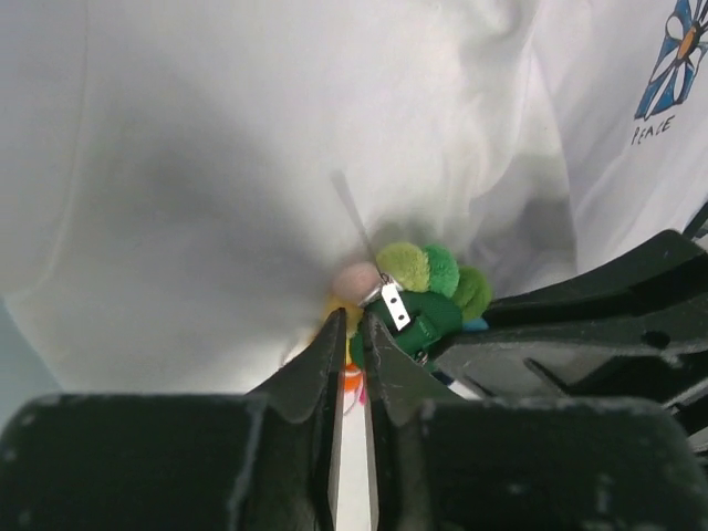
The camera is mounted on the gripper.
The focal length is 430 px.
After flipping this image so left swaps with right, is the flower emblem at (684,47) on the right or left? Left.
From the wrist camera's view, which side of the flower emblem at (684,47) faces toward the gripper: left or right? Left.
